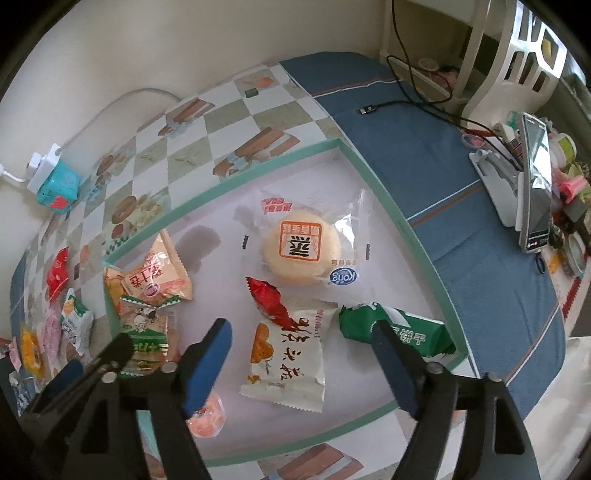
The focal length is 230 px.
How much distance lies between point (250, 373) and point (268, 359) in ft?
0.065

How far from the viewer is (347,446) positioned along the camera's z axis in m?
0.143

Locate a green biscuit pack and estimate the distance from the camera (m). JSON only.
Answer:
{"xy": [146, 332], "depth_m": 0.140}

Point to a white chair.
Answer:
(517, 62)

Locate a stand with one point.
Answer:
[502,189]

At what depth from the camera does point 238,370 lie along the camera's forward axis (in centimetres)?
17.0

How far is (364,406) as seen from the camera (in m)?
0.153

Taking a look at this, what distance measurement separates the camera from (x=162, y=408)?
1.91 inches

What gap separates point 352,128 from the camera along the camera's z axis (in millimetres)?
238

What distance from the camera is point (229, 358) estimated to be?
17.4 cm

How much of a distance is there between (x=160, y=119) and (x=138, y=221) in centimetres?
21.6

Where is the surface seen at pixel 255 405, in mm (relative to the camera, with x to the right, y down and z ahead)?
(-37, 123, 160)

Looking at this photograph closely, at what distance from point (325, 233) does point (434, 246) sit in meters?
0.120

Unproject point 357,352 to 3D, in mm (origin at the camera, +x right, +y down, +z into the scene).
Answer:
(47, 74, 167)

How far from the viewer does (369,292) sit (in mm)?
180

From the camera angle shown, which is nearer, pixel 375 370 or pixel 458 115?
pixel 375 370

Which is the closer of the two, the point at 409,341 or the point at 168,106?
the point at 409,341

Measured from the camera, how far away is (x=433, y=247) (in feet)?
0.620

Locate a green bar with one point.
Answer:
(399, 330)

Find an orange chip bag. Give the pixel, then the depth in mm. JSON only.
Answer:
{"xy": [155, 280], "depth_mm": 166}

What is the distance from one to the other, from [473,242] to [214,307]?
26.4 cm

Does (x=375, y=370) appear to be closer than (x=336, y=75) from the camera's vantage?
Yes

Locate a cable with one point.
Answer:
(417,103)
